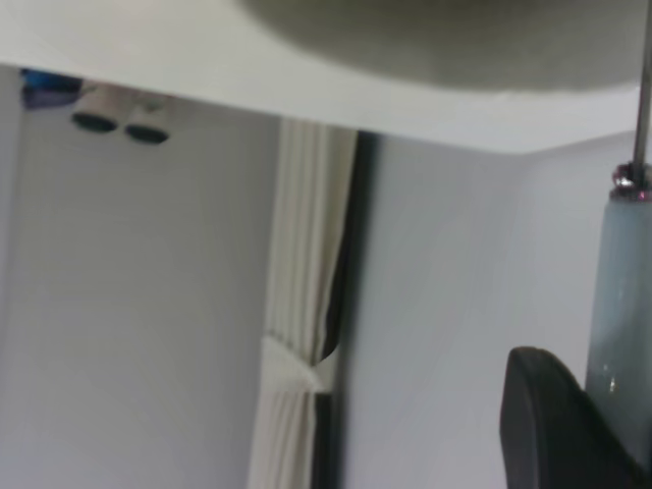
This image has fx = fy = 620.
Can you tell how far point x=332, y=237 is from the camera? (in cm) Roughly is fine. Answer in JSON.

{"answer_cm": 123}

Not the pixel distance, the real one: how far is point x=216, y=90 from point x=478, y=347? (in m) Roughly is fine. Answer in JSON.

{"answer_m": 0.42}

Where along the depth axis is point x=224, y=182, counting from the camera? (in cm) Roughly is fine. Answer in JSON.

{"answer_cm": 144}

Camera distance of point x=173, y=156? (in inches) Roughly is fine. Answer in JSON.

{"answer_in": 56}

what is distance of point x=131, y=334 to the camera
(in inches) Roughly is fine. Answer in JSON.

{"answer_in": 54}

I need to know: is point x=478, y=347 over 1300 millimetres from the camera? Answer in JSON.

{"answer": false}

